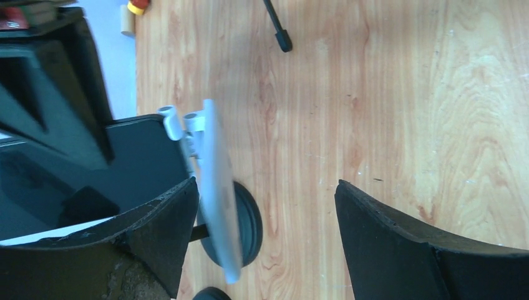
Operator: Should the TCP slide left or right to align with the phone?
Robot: Left
